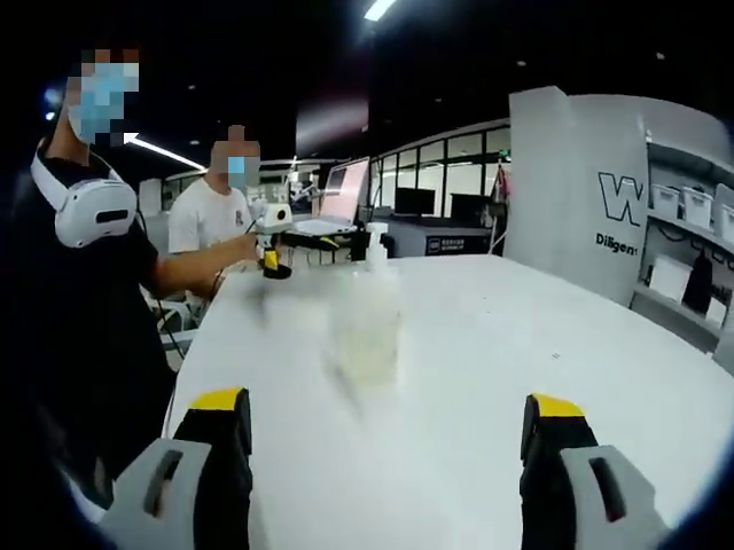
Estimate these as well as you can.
Query: camera to pixel (494, 429) distance pls
I need it in metres.
Result: 0.210 meters.
Query: What's the straight distance from pixel (197, 324) over to the bottle at (375, 250) in metres?
Result: 0.832 meters.
Query: How much farther away does pixel (493, 151) sit than pixel (197, 324) in metres?
Result: 2.099 meters.
Query: does the camera sit more than 1 meter from pixel (353, 164)
Result: No.
Query: Let me know the depth of the bottle at (375, 250). I need it in metres.
Result: 0.350 meters.
